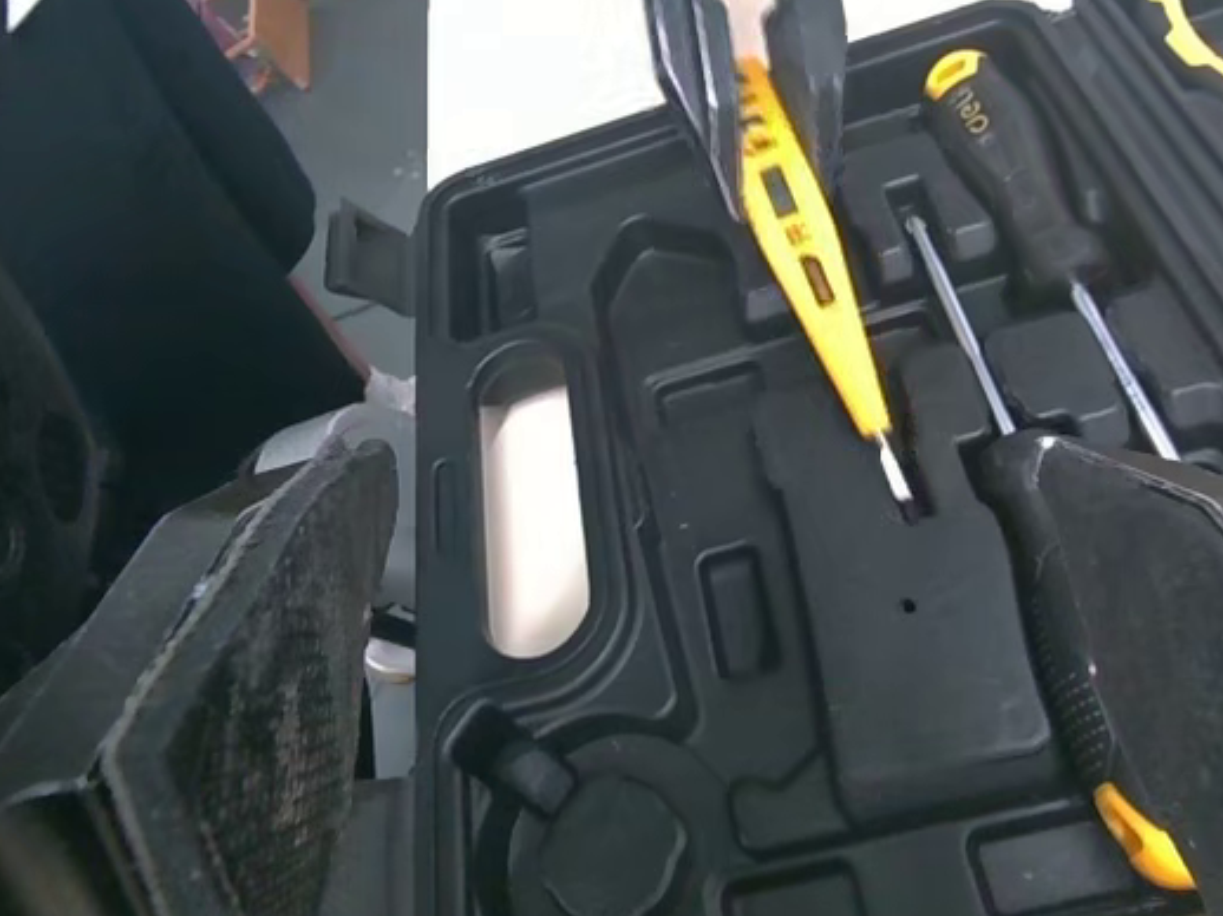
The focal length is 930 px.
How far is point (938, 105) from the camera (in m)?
0.254
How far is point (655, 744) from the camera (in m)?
0.186
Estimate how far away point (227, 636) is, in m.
0.061
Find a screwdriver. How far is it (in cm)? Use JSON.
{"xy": [988, 128], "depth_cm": 24.1}
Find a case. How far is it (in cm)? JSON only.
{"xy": [787, 735], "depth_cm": 18.2}
